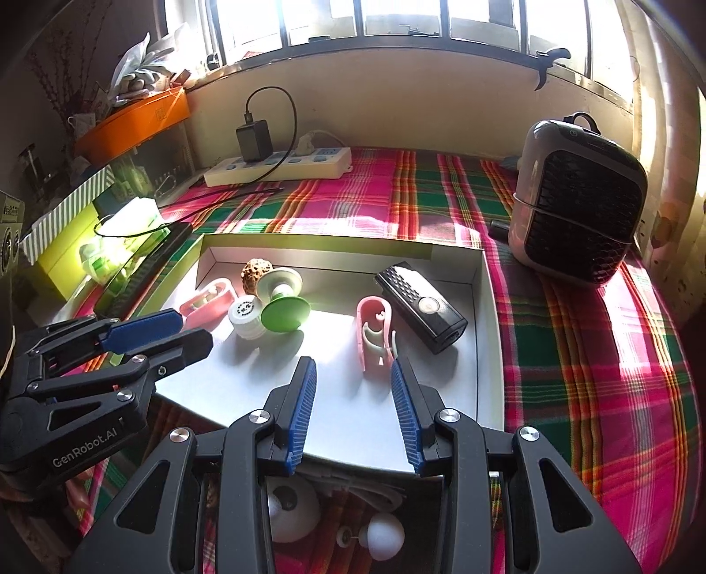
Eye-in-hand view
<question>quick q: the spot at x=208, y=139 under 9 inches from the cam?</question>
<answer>no</answer>
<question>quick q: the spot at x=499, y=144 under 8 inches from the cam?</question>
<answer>no</answer>
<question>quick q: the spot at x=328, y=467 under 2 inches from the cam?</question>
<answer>no</answer>
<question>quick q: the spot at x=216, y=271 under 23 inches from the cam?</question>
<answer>yes</answer>
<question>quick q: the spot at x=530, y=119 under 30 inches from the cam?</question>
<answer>yes</answer>
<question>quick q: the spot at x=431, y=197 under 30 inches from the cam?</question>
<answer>yes</answer>
